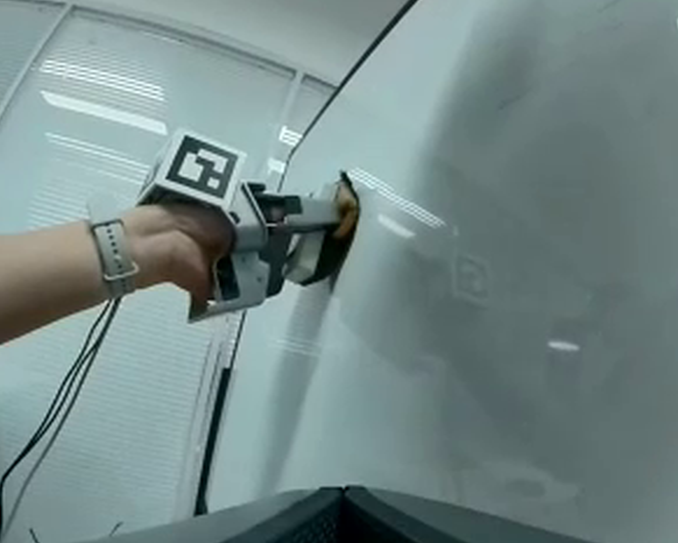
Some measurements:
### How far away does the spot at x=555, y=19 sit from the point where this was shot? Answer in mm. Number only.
177

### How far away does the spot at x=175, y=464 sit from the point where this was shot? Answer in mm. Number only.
990

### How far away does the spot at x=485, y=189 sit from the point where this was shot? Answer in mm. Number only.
197

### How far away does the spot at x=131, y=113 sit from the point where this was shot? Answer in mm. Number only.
1129

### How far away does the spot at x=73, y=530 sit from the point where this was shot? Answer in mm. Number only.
839

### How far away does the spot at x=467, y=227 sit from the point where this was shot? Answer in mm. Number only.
202

